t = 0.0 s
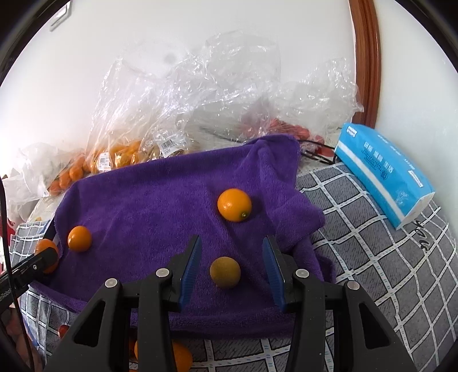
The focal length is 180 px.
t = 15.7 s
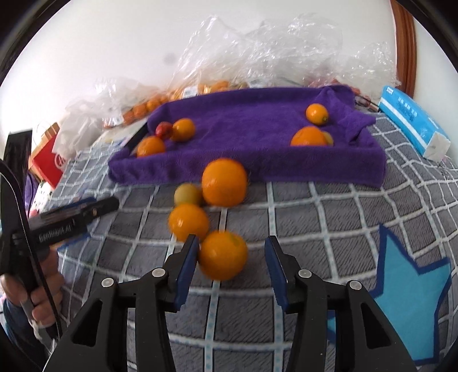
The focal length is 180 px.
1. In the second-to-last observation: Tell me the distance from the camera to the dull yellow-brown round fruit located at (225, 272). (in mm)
Roughly 121 mm.
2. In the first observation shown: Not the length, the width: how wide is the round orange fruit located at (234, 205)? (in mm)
Roughly 35 mm.
